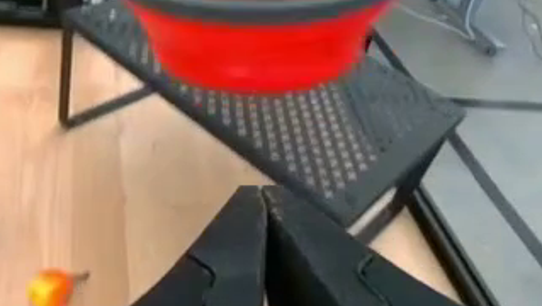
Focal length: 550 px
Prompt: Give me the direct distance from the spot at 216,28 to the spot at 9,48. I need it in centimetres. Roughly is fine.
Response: 48

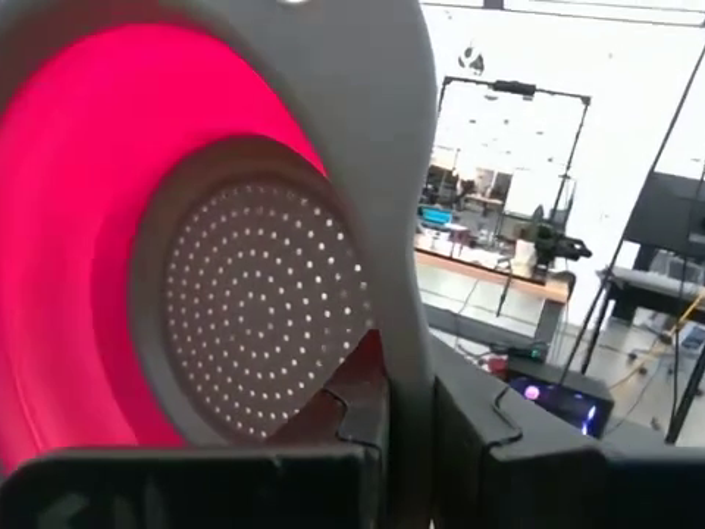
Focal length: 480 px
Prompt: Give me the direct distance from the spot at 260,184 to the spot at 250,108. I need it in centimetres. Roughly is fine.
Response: 3

